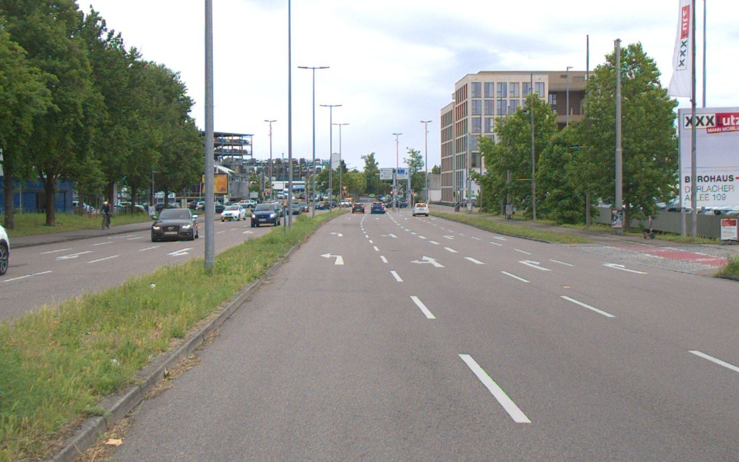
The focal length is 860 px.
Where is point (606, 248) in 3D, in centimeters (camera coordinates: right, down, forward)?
(981, 66, 3568)

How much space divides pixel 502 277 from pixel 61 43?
123ft

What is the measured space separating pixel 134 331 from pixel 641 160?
43271 mm

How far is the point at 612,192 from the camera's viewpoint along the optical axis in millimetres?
47643

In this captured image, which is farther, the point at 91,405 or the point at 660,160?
the point at 660,160

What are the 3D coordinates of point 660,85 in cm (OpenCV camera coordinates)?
(1575, -752, 4651)

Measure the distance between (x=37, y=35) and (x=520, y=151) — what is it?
39.7m

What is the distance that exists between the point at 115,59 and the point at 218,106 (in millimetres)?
43104

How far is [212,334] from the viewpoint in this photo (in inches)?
402

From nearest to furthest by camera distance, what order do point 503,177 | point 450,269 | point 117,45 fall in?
point 450,269 → point 117,45 → point 503,177

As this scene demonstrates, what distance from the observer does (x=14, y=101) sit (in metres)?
38.0

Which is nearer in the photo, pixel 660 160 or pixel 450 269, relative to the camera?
pixel 450 269

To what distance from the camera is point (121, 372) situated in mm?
6833

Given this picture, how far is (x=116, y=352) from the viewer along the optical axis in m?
7.53

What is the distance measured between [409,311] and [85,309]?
16.4ft

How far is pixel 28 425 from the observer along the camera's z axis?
4.85 meters

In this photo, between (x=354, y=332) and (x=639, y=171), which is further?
(x=639, y=171)

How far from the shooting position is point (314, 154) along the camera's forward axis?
70.8 m

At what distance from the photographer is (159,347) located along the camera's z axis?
323 inches

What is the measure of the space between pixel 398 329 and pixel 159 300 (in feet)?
10.8

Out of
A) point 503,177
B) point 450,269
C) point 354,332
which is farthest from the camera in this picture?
point 503,177

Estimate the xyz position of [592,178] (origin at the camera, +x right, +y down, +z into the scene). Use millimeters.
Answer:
(12639, -2836, 48687)

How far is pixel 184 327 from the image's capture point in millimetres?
9563
